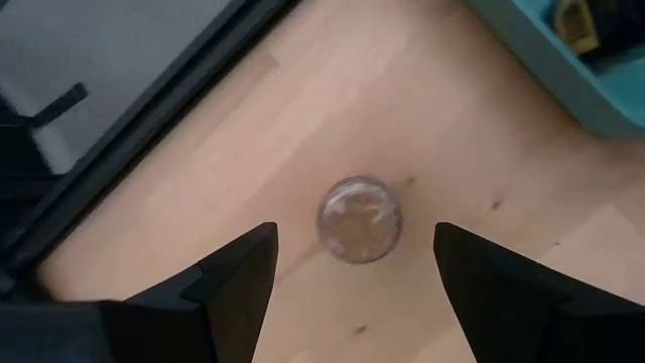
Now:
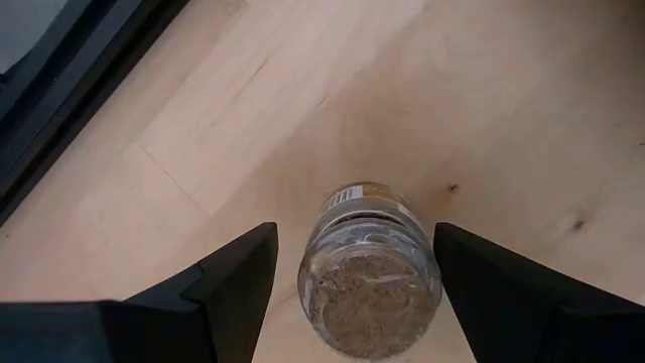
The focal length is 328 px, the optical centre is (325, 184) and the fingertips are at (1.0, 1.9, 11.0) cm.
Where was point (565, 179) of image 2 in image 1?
[484, 174]
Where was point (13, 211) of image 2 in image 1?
[103, 203]
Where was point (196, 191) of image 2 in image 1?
[235, 184]
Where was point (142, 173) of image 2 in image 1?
[199, 172]
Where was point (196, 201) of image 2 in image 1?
[235, 191]
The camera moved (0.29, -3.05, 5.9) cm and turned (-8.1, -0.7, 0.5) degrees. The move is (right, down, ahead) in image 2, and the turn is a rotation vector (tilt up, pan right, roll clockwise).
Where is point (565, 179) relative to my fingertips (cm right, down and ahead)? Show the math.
Match in image 1: (484, 174)
Lens distortion: small
Without the rotation = (484, 174) rotated by (8.1, 0.7, -0.5) degrees = (491, 125)
Shift in x = 491 - 565 = -74 px
Pixels from centre = 491 - 325 = 166 px
Depth = (focal length * move right - pixels from centre * move ahead) / shift = (328 * 0.29 - 166 * 5.9) / (-74) = (95.12 - 979.4) / (-74) = -884.28 / (-74) = 11.9 cm
Right of the camera: about 8.9 cm
Down from the camera: about -0.2 cm
Offset = (right, down, depth) - fingertips = (8.9, -0.2, 11.9) - (1.0, 1.9, 11.0) = (7.9, -2.1, 0.9) cm
Between the fingers? no
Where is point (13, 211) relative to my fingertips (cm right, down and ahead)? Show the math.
Match in image 1: (103, 203)
Lens distortion: small
Without the rotation = (103, 203) rotated by (8.1, 0.7, -0.5) degrees = (108, 158)
Shift in x = 108 - 13 = 95 px
Pixels from centre = 108 - 325 = -217 px
Depth = (focal length * move right - pixels from centre * move ahead) / shift = (328 * 0.29 - (-217) * 5.9) / 95 = (95.12 - (-1280.3)) / 95 = 1375.42 / 95 = 14.5 cm
Right of the camera: about -14.0 cm
Down from the camera: about 1.2 cm
Offset = (right, down, depth) - fingertips = (-14.0, 1.2, 14.5) - (1.0, 1.9, 11.0) = (-15.0, -0.7, 3.5) cm
Between the fingers? no
